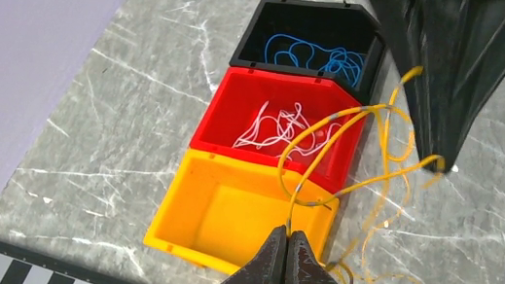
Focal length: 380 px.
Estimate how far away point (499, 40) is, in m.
0.164
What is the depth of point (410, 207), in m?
0.445
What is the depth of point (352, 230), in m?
0.447
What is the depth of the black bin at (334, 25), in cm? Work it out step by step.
Real size ~ 18.2 cm
Edges: (250, 22), (382, 60)
Apparent size = sqrt((382 - 250)**2 + (60 - 22)**2) = 137 px
Depth = focal length * real size / apparent size = 380 * 18.2 / 137 = 50.5 cm
